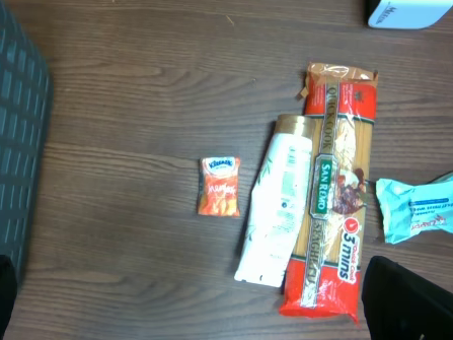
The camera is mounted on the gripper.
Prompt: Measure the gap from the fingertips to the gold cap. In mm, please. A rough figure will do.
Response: About 340 millimeters.

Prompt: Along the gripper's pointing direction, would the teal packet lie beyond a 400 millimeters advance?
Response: No.

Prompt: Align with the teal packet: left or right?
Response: Right.

